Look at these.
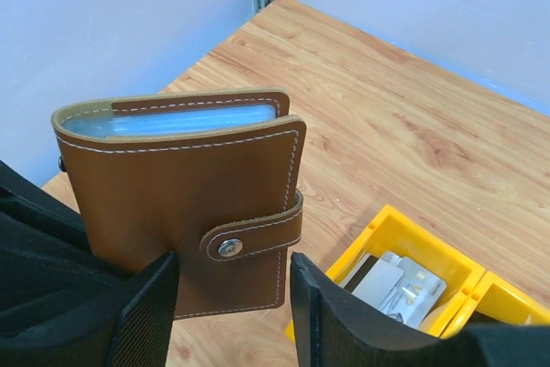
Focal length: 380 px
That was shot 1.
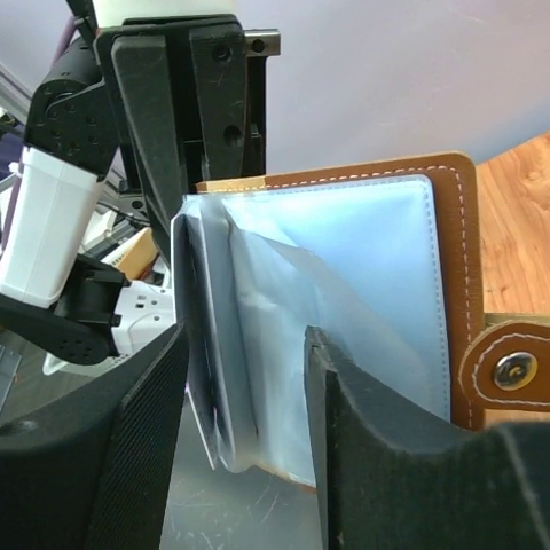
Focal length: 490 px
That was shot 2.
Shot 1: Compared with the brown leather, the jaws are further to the right in the image.
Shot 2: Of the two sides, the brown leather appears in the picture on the right.
